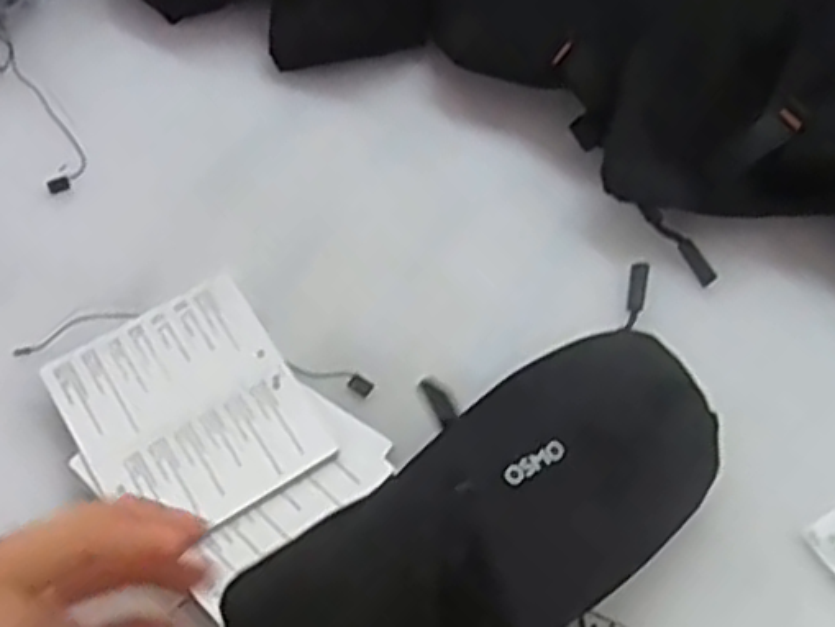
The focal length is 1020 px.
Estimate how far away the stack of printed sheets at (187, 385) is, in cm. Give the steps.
Edge pixels: (87, 471), (286, 363)
True size ≈ 9.5 cm
Apparent size = √((286 − 87)² + (471 − 363)²) = 226 px
Depth = focal length × true size / apparent size = 1020 × 9.5 / 226 = 42.9 cm
